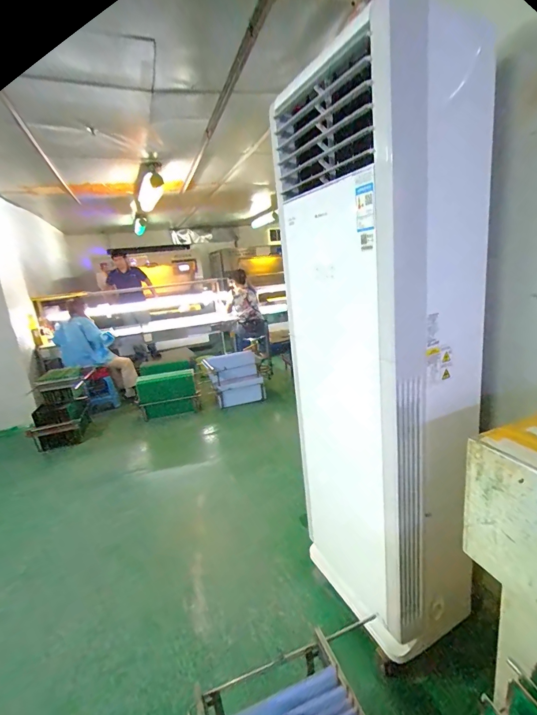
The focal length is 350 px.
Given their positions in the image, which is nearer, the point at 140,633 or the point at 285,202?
the point at 285,202

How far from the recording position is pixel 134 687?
127.1 cm

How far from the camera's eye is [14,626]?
1.585m

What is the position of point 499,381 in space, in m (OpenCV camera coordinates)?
(0.801, 0.082, 1.196)

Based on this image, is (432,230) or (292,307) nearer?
(432,230)

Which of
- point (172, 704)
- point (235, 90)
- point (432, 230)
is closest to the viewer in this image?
point (432, 230)

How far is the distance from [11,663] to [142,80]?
2.905 meters

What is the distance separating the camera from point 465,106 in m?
0.916

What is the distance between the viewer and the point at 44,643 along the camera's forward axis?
1.488 metres

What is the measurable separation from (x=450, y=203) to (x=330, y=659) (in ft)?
4.634

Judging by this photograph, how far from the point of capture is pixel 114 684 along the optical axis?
1277 mm

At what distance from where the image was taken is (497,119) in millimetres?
1095

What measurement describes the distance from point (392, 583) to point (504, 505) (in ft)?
2.395

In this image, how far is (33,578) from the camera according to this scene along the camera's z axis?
181.9 cm

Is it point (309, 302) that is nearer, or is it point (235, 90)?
point (309, 302)

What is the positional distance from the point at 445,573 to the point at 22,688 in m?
1.604

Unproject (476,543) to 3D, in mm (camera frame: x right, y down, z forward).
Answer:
(423, 377, 705)

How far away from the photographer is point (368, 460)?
1.722 metres

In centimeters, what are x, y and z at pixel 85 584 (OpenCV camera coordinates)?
(-87.5, 109.2, 171.7)

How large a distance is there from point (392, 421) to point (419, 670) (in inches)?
42.07

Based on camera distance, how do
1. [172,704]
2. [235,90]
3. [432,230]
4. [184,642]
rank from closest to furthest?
[432,230]
[172,704]
[184,642]
[235,90]

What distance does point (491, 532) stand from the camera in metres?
0.666

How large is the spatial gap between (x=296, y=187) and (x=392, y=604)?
58.34 inches
